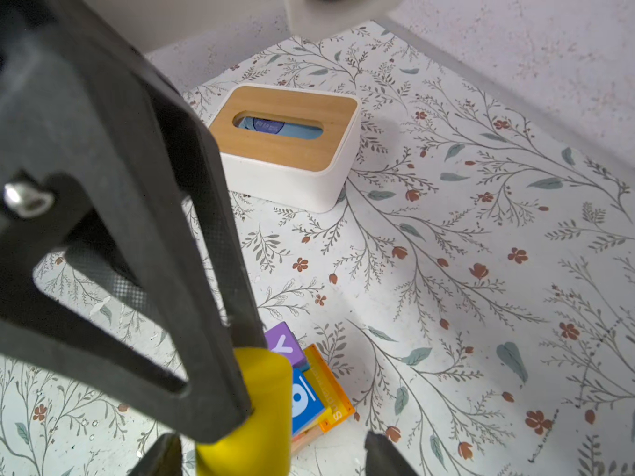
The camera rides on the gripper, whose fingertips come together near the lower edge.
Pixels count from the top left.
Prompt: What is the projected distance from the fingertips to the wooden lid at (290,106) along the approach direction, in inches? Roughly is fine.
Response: Close to 14 inches.

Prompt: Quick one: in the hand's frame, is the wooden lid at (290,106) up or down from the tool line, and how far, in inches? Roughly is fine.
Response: The gripper should go 3 inches up.

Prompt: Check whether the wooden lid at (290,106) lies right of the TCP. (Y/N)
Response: Y.

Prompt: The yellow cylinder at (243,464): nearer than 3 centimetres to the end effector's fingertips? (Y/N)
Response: Y.

